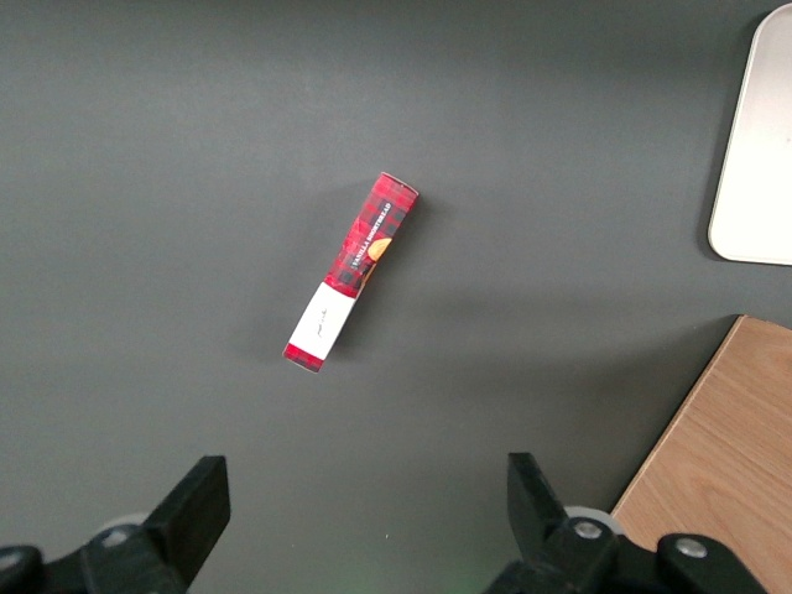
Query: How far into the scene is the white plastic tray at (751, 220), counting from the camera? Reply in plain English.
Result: Around 541 millimetres.
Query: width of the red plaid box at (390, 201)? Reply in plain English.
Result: About 36 millimetres, judging by the image.
